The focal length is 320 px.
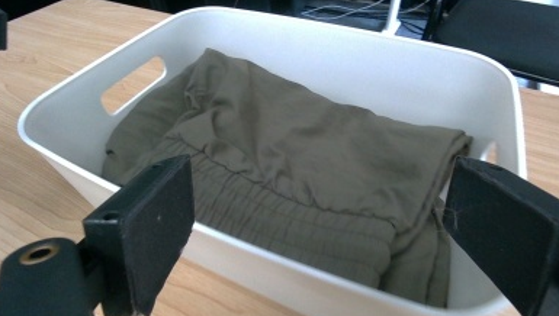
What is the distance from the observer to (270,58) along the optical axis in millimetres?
297

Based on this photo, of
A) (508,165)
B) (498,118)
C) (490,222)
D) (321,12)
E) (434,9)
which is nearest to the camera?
(490,222)

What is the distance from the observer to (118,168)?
0.762 feet

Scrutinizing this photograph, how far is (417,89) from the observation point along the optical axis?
25.0 cm

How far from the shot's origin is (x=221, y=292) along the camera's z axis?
20.7 centimetres

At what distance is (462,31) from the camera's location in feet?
2.559

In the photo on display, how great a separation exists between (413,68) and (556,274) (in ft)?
0.689

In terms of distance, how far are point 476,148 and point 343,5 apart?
1941 mm

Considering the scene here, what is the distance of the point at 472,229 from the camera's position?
8.0 centimetres

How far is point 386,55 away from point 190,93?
0.162 metres

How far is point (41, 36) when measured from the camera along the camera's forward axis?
1.565ft

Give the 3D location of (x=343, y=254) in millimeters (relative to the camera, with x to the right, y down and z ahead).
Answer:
(36, 54, 175)

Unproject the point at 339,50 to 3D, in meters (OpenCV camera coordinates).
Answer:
(0.050, -0.091, 0.263)

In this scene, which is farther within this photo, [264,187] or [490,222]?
[264,187]

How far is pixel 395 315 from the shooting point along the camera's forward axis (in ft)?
0.387

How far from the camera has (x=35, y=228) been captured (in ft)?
0.809

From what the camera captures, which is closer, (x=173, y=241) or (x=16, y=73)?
(x=173, y=241)

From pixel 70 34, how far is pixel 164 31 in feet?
1.032

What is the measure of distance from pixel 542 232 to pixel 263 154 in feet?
0.662

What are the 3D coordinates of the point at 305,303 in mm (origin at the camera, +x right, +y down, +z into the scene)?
(14, 77, 164)

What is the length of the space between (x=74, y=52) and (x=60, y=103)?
290 millimetres

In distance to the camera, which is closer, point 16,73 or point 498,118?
point 498,118

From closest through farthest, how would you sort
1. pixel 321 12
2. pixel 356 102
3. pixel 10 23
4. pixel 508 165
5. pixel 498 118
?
pixel 508 165
pixel 498 118
pixel 356 102
pixel 10 23
pixel 321 12
